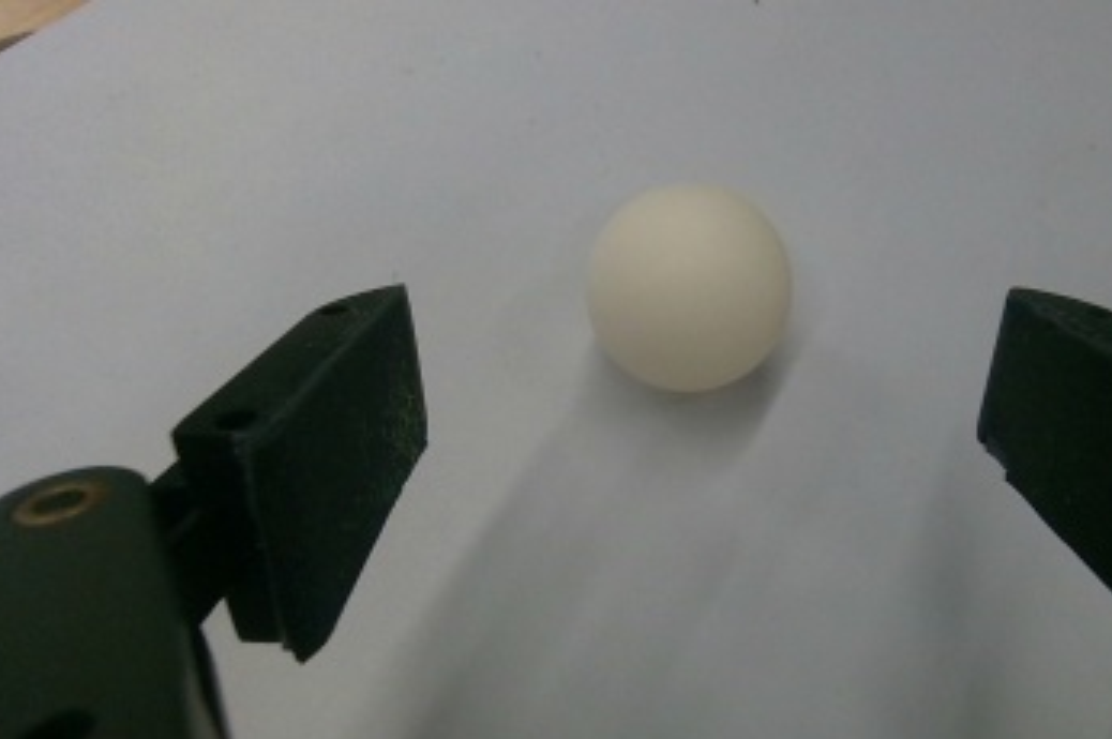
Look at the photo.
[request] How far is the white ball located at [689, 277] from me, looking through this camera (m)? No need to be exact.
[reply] 0.12
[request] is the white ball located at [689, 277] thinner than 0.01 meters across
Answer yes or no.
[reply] No
